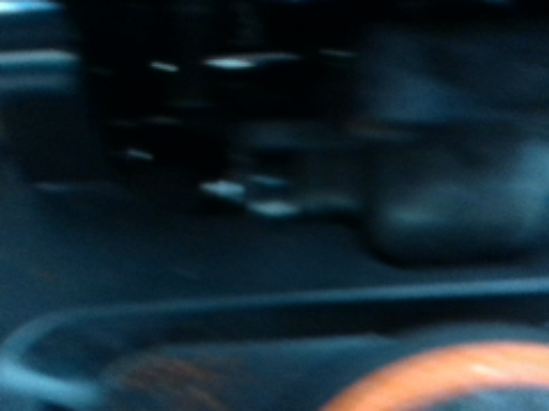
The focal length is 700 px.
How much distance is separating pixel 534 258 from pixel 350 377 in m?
0.027

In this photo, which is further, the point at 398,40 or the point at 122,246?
the point at 122,246

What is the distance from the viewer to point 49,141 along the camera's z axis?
8.1cm

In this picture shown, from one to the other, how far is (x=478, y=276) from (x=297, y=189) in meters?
0.023

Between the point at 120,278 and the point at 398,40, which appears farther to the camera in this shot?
the point at 120,278

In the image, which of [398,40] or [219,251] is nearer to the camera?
[398,40]

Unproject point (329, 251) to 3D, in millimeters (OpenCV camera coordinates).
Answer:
(6, 5, 82)

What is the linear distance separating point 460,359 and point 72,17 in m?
0.051

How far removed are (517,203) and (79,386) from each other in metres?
0.054

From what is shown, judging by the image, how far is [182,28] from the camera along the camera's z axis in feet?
0.305

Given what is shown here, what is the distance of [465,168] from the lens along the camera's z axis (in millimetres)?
79

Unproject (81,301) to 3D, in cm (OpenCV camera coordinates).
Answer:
(-2.2, 1.1, 7.9)

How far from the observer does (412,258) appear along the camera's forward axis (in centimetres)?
8.1

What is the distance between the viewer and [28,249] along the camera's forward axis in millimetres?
83

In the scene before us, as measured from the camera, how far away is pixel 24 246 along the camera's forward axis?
8.3cm

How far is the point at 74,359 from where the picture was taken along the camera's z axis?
0.263ft

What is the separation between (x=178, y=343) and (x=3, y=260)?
0.88 inches

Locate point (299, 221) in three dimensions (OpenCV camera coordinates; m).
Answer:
(0.003, 0.002, 0.084)

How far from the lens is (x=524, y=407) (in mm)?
65

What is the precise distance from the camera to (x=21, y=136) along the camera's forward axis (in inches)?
3.17
